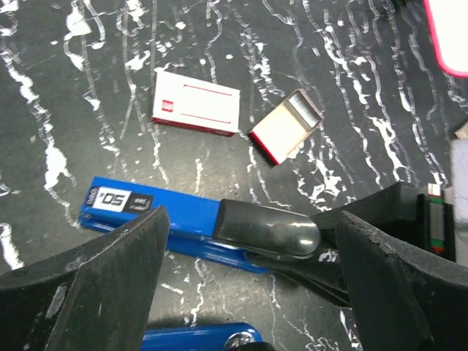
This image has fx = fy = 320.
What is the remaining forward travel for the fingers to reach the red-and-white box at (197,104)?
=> roughly 126 millimeters
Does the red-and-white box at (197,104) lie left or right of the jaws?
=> left
